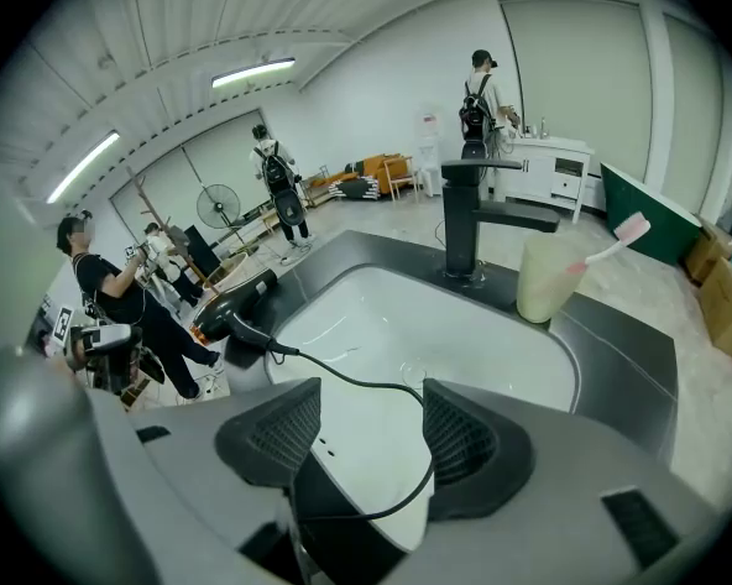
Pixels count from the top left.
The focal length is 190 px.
**Question:** Tell me the depth offset from the pale cup seen at [544, 277] to point [408, 214]. I need it in centimetres. Write numbers in words.
**Answer:** two hundred twelve centimetres

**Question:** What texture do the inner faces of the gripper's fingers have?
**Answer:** A fine grid of ridges

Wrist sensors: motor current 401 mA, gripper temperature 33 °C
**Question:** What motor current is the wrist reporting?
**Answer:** 401 mA

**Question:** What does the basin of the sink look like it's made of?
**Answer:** Glossy white ceramic

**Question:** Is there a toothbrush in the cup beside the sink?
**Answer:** Yes, a toothbrush is sticking out of the cup.

